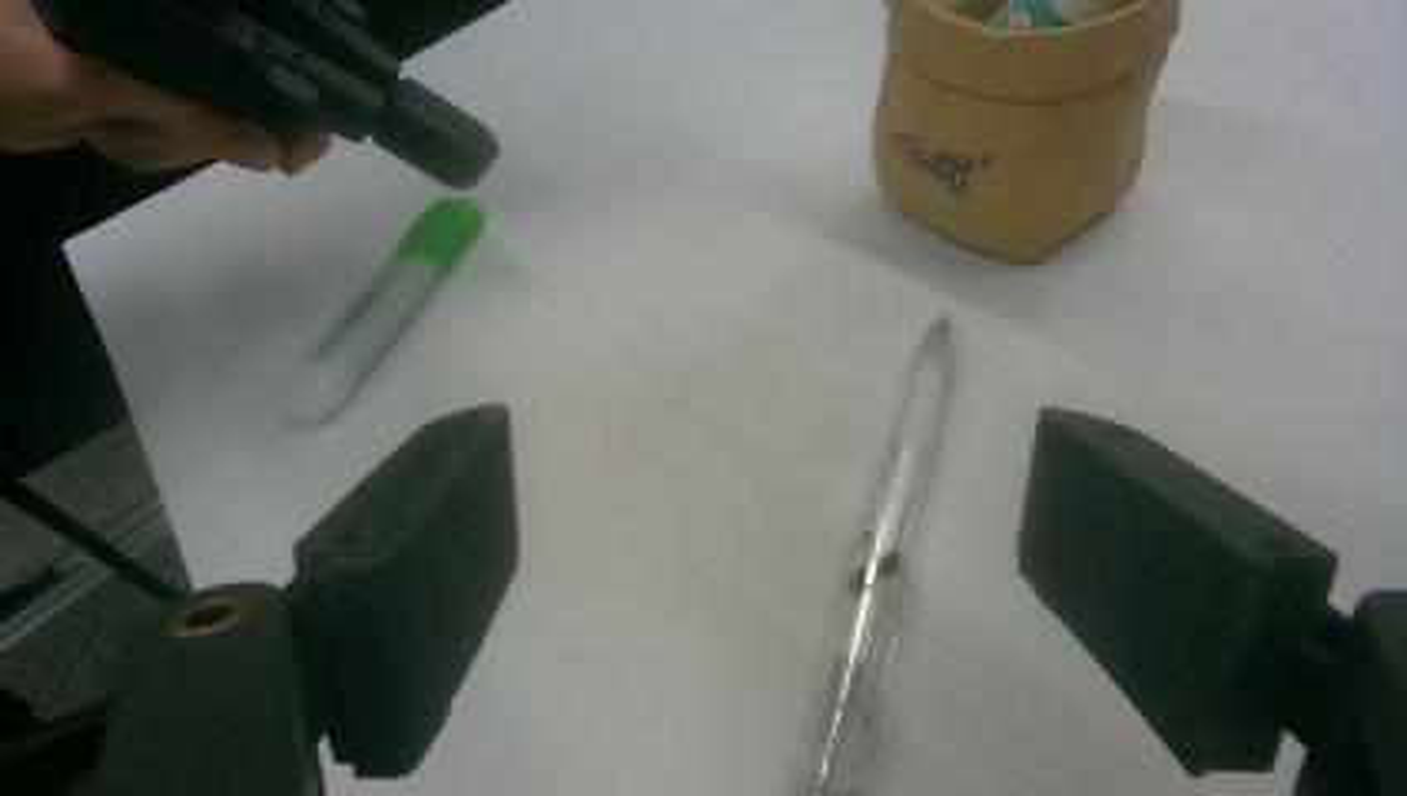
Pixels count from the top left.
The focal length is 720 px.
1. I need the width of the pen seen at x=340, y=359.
2.2 cm
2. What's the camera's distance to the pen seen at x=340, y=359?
26.5 cm
